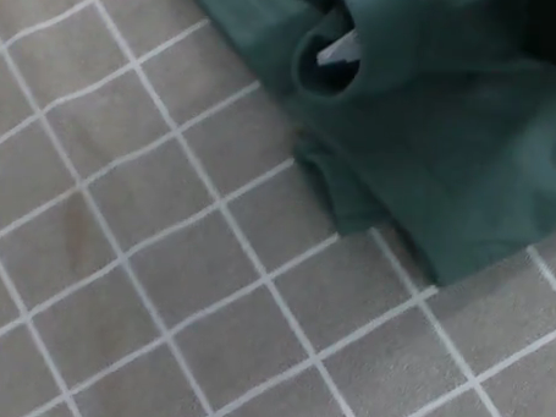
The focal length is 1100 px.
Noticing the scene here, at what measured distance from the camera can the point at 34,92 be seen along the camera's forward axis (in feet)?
1.61

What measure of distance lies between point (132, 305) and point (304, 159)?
9.3 centimetres

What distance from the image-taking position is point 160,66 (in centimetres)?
48.6

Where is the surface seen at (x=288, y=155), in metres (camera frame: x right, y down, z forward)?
(0.005, -0.022, 0.464)

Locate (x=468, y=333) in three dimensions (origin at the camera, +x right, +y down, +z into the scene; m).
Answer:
(0.075, 0.049, 0.428)

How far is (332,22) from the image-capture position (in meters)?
0.44

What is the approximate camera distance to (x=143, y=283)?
0.46 m

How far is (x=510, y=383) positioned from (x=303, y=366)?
0.265 feet

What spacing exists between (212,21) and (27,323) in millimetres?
152

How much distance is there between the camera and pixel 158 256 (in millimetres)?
458

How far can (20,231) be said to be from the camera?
47.2 cm

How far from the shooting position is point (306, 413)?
1.403 feet

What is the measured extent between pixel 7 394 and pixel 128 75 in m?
0.15

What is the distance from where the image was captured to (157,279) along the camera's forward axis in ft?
1.49

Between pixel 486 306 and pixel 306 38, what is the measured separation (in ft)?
0.43

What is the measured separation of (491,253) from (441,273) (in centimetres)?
2.1

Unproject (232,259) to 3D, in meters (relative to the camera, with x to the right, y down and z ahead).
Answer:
(-0.019, 0.021, 0.453)

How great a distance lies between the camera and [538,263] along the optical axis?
0.43m

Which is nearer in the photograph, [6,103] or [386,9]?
[386,9]
